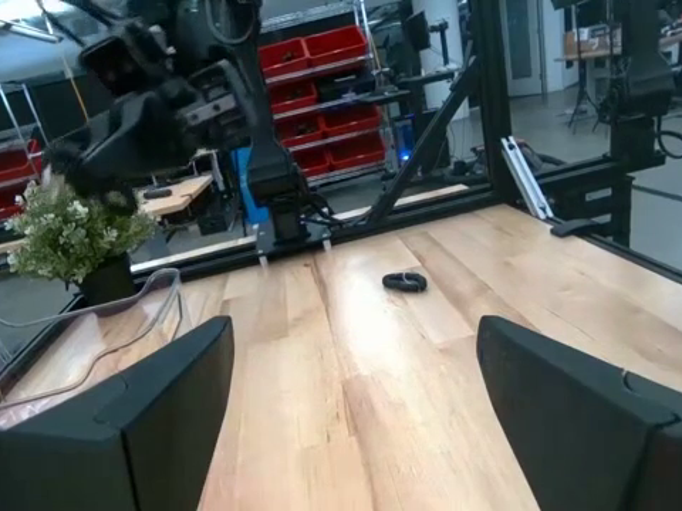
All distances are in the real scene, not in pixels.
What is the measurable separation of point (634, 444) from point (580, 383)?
0.012 m

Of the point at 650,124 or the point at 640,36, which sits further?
the point at 650,124

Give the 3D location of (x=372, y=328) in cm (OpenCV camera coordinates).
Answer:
(3.3, 7.9, 49.6)

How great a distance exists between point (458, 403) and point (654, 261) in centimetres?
30.4

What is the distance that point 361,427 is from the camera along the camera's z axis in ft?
1.172

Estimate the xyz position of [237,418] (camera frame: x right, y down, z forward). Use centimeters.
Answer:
(-9.1, 14.3, 39.8)

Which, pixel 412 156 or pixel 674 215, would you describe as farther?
pixel 674 215

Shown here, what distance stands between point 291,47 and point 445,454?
3.691 metres

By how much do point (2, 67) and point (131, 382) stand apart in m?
4.770

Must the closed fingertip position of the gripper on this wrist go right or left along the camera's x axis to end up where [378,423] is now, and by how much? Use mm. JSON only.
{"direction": "right", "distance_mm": 24}

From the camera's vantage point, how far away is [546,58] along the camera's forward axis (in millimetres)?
4429

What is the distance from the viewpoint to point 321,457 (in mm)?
336

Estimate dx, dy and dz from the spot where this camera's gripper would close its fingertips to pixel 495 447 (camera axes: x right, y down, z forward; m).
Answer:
(0.100, 0.111, 0.206)

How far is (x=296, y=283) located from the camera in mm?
653

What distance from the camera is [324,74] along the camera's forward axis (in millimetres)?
3598

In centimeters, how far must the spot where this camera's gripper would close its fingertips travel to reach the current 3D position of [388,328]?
38.7

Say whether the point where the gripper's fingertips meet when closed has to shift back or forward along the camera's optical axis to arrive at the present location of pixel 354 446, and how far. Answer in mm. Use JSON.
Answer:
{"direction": "forward", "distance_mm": 231}

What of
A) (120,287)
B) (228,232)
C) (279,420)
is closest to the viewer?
(279,420)

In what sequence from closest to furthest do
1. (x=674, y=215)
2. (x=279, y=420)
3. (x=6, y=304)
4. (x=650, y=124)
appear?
1. (x=279, y=420)
2. (x=650, y=124)
3. (x=674, y=215)
4. (x=6, y=304)

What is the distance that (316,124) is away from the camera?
3581mm

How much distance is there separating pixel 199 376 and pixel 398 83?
374.5 cm

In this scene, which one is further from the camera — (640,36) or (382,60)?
(382,60)

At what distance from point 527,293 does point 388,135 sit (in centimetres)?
326.7

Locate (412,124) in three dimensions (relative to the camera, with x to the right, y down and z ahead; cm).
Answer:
(55.0, -101.7, 360.1)

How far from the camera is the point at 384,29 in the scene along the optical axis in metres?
3.740

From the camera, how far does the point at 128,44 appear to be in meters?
0.338

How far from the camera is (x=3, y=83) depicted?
3.489 metres
